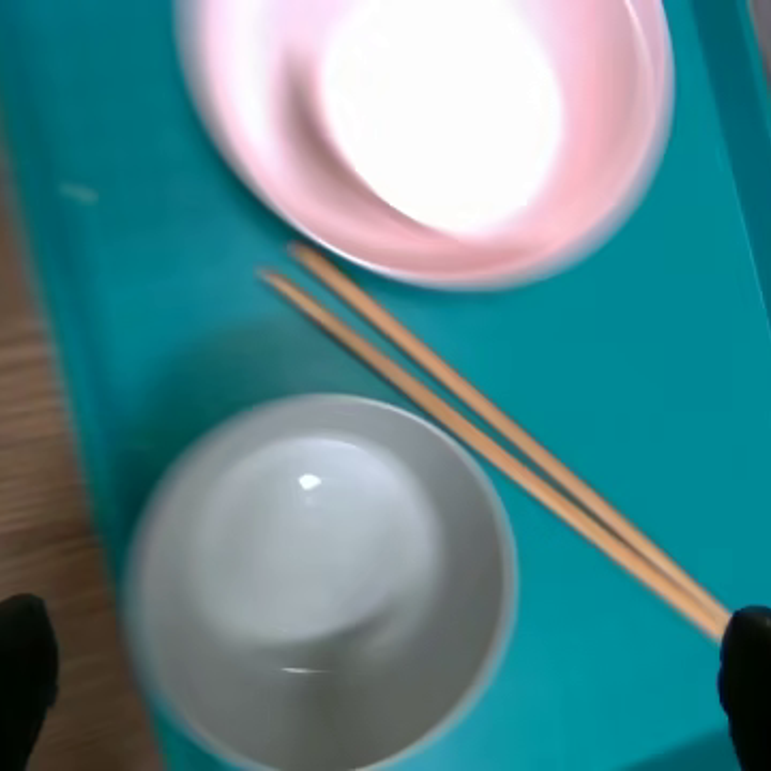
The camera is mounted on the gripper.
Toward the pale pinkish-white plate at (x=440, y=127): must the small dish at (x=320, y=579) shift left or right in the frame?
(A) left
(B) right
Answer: B
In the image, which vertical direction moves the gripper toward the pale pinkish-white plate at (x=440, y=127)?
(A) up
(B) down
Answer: A
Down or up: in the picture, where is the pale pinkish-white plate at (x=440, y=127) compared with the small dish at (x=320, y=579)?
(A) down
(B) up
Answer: B
